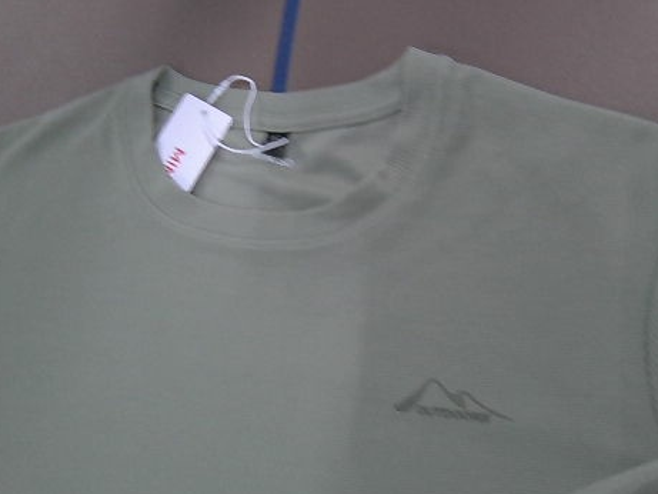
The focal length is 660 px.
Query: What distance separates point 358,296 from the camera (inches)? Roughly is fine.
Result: Depth: 14 inches.
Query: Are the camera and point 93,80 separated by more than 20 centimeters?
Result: yes
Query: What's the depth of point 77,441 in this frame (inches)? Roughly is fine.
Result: Looks like 15 inches.
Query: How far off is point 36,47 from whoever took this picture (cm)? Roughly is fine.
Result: Looks like 48 centimeters.
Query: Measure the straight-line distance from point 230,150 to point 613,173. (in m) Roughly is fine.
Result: My estimate is 0.22 meters.
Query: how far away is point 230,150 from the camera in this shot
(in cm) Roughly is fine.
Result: It's 41 centimeters away.
